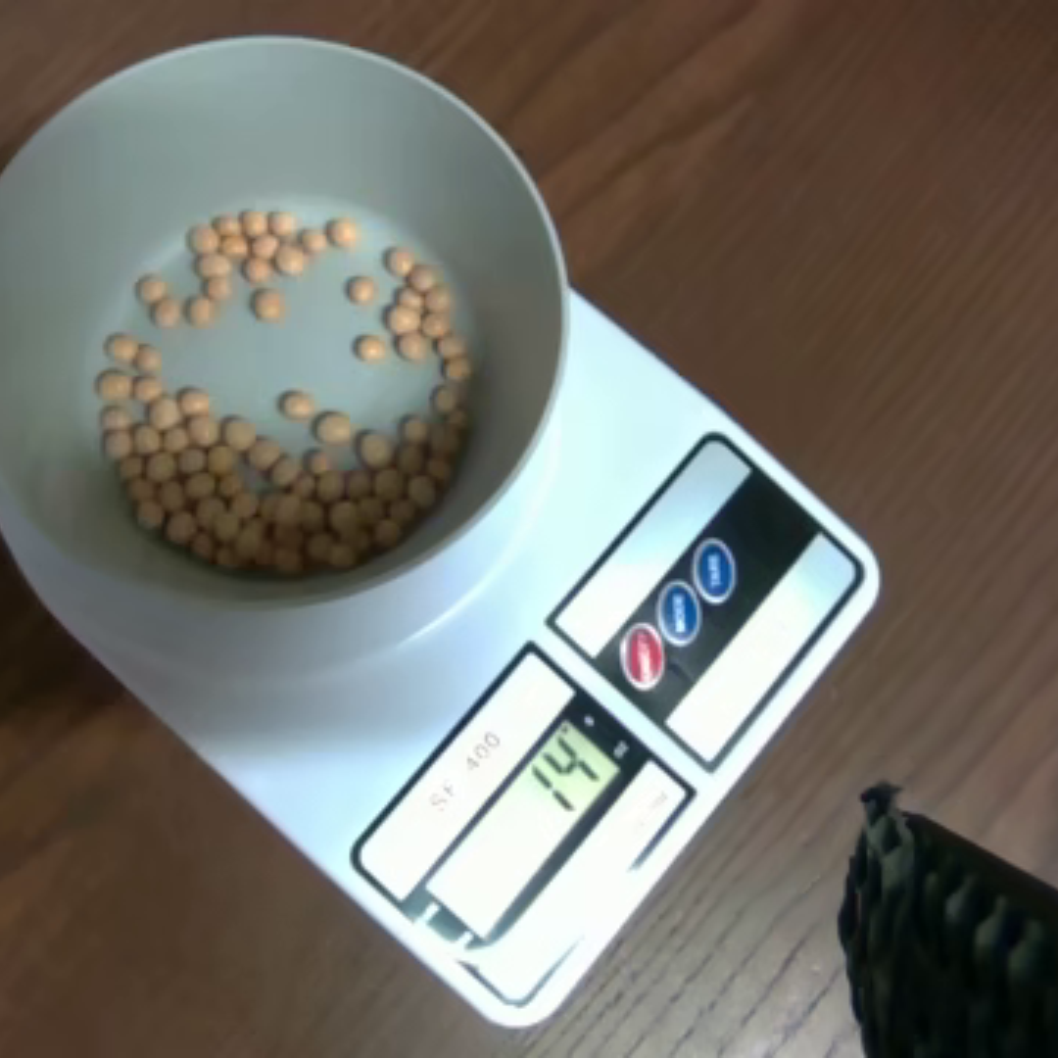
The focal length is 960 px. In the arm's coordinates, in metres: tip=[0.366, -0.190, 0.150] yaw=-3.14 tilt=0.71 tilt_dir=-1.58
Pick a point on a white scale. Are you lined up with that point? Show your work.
White scale: at (492, 765)
Going straight down, the gripper lands at: (391, 814)
Error right in the picture ≈ 0.024 m
Error up in the picture ≈ 0.011 m
Picture right, in the arm's axes = (cos(yaw), sin(yaw)) = (cos(-3.14), sin(-3.14)) = (-1.000, -0.002)
Picture up, in the arm's axes = (-sin(yaw), cos(yaw)) = (0.002, -1.000)
Move = error right × picture right + error up × picture up = 0.024 × (-1.000, -0.002) + 0.011 × (0.002, -1.000) = (-0.024, -0.011) m
Goal = tip + move = (0.366, -0.190) + (-0.024, -0.011) = (0.342, -0.201) m
Length of the move = √((-0.024)² + (-0.011)²) = 0.026 m
Lined up (within 0.02 m)? 0.026 ≥ 0.02, so no
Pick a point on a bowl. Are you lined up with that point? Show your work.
Bowl: at (257, 121)
Going straight down, the gripper lands at: (391, 814)
Error right in the picture ≈ -0.033 m
Error up in the picture ≈ 0.151 m
Picture right, in the arm's axes = (cos(yaw), sin(yaw)) = (cos(-3.14), sin(-3.14)) = (-1.000, -0.002)
Picture up, in the arm's axes = (-sin(yaw), cos(yaw)) = (0.002, -1.000)
Move = error right × picture right + error up × picture up = -0.033 × (-1.000, -0.002) + 0.151 × (0.002, -1.000) = (0.033, -0.151) m
Goal = tip + move = (0.366, -0.190) + (0.033, -0.151) = (0.399, -0.341) m
Length of the move = √(0.033² + (-0.151)²) = 0.155 m
Lined up (within 0.02 m)? 0.155 ≥ 0.02, so no
